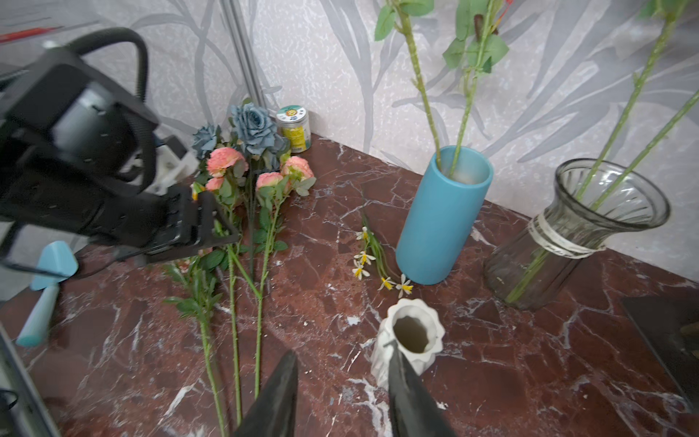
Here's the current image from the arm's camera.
Distance the end effector must still advance to come level with the small white ribbed vase at <410, 332>? Give it in centimeters. 11.8
Would you need to slide right to line up with the small white ribbed vase at <410, 332>? True or false? True.
